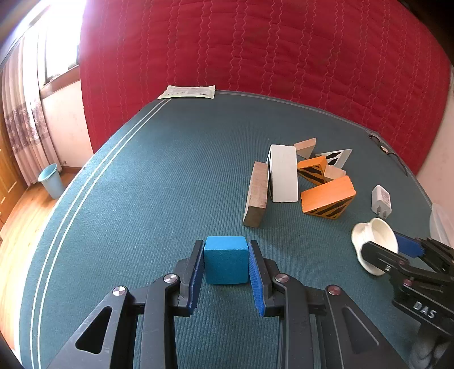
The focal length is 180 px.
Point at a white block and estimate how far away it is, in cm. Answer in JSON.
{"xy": [283, 172], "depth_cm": 17.2}
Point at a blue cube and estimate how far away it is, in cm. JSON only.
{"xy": [226, 254], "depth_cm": 10.8}
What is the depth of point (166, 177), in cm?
18.5
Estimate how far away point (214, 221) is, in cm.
15.3
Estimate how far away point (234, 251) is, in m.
0.108
